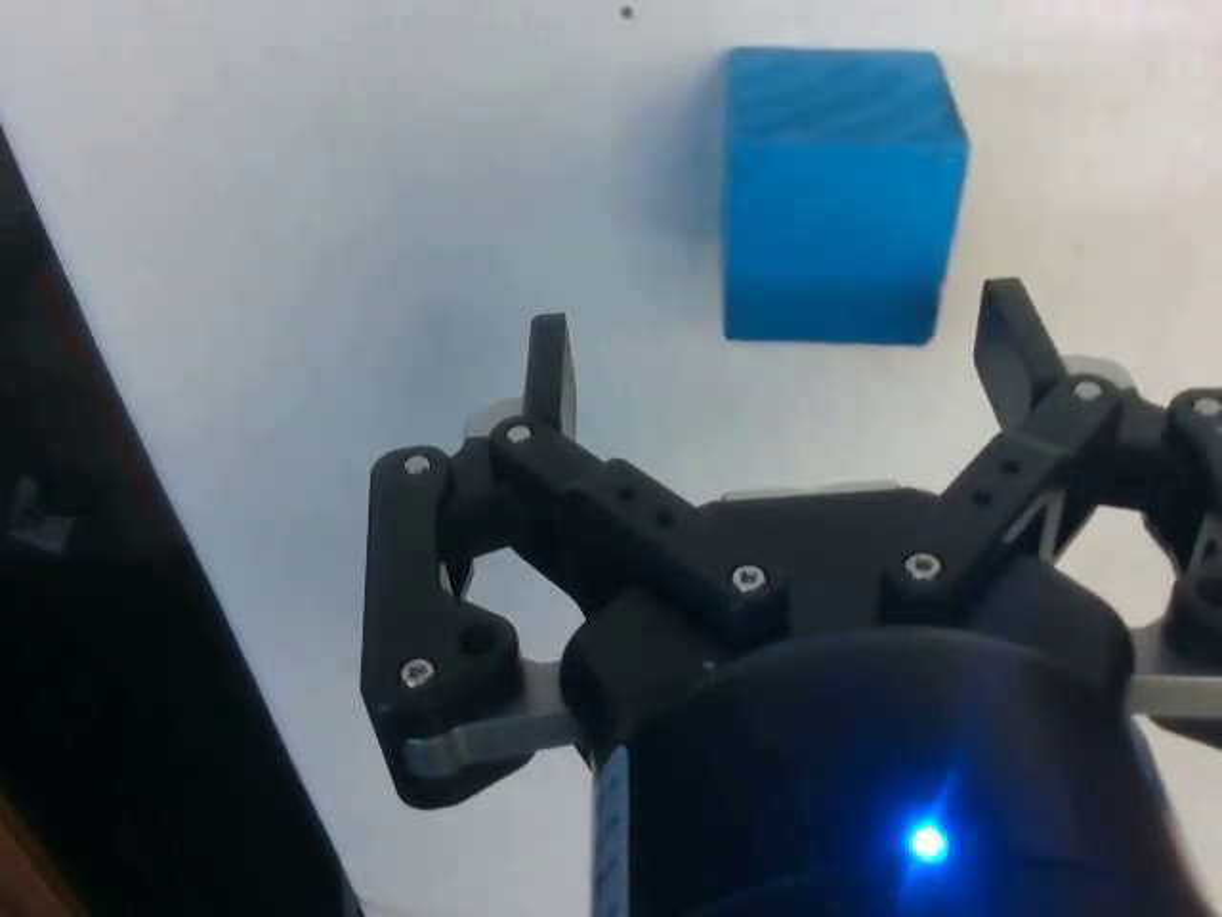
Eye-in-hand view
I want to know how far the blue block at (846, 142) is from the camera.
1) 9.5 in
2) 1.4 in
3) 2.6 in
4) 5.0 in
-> 1
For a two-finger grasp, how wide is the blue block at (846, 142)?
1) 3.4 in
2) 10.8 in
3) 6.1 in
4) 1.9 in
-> 4
